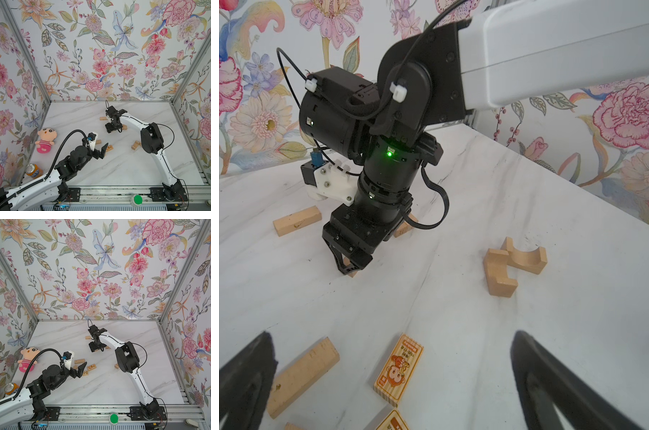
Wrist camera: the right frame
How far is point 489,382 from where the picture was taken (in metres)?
0.286

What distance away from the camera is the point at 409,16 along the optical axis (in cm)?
58.8

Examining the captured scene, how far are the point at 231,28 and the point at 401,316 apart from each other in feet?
1.785

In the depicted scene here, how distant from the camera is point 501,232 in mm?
472

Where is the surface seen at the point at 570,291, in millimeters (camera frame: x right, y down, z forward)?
(198, 107, 405)

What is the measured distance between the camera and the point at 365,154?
23.9 centimetres

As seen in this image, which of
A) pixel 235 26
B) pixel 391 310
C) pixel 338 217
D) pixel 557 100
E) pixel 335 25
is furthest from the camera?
pixel 557 100

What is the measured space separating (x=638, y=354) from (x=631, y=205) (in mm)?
409

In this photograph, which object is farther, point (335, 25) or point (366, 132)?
point (335, 25)

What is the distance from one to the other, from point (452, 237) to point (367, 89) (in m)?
0.280

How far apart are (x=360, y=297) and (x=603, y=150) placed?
0.660m

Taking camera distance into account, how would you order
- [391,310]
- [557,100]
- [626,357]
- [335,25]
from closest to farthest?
[391,310]
[626,357]
[335,25]
[557,100]

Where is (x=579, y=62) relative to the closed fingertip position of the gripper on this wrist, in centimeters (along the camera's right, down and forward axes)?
(10.4, -13.6, 6.8)

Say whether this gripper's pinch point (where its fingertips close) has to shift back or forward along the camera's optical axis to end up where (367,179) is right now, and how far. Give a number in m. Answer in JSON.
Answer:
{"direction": "forward", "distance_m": 0.158}

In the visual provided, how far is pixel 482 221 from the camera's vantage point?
0.485 m

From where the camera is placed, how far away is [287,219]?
369 millimetres

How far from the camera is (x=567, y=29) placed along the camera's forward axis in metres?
0.155

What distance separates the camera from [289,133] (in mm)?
525

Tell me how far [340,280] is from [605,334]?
361 mm

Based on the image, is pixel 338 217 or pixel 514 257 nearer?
pixel 338 217

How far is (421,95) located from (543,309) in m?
0.324

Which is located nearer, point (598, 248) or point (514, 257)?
point (514, 257)

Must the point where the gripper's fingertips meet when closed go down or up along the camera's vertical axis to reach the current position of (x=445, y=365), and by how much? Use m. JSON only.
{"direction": "down", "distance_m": 0.112}

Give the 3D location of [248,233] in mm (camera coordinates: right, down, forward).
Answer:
(-304, 28, 352)

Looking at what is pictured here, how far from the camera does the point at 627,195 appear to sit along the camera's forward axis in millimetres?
658

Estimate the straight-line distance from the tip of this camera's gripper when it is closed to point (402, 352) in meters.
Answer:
0.200

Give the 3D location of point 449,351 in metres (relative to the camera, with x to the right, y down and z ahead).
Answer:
(0.015, 0.151, 0.299)
